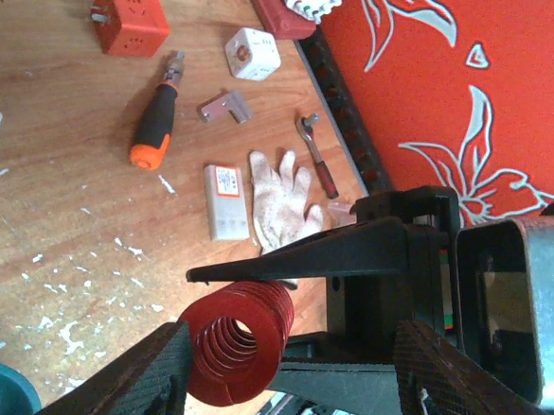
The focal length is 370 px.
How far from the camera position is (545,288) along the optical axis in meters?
0.075

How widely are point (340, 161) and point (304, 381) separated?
60.2 cm

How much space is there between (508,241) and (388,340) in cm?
7.0

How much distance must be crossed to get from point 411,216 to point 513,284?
0.071m

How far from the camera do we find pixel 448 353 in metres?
0.070

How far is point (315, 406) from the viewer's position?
503 millimetres

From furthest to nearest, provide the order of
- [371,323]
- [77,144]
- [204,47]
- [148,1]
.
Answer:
[204,47] → [148,1] → [77,144] → [371,323]

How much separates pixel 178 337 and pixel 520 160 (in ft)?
2.236

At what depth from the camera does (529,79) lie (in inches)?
21.96

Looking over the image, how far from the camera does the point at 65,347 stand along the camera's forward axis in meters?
0.338

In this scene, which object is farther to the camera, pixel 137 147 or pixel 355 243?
pixel 137 147

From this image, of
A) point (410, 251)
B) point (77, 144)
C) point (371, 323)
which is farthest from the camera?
point (77, 144)

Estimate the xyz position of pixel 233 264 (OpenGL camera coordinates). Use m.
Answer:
(-0.016, -0.021, -0.135)

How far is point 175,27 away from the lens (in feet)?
1.722

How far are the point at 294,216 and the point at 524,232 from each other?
478 millimetres

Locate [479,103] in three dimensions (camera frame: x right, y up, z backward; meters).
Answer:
(0.346, 0.178, -0.614)

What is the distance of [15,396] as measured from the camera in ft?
0.904

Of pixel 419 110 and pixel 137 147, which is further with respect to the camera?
pixel 419 110

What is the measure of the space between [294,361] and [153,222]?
33.3cm

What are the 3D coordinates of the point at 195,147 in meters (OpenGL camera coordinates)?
(-0.107, 0.078, -0.491)

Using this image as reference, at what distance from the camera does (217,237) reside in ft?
1.502

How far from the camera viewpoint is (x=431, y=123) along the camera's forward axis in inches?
26.73

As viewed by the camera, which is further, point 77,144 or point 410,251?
point 77,144
